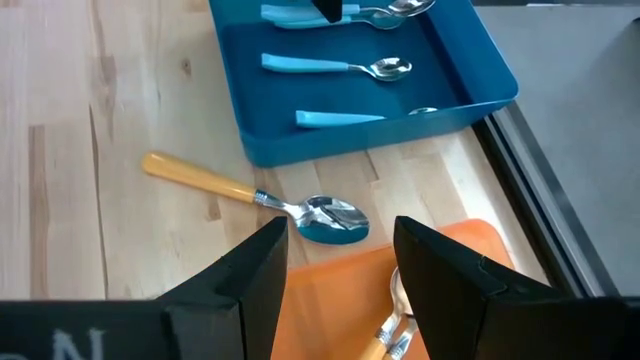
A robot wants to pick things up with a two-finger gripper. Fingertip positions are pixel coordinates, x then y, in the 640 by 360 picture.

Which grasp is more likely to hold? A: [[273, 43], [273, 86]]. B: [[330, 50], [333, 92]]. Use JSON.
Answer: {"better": "B", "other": "off_balance"}

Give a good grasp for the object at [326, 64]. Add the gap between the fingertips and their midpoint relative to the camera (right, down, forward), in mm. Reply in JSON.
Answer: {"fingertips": [[336, 59], [339, 83]], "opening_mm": 31, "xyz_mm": [20, -110, 338]}

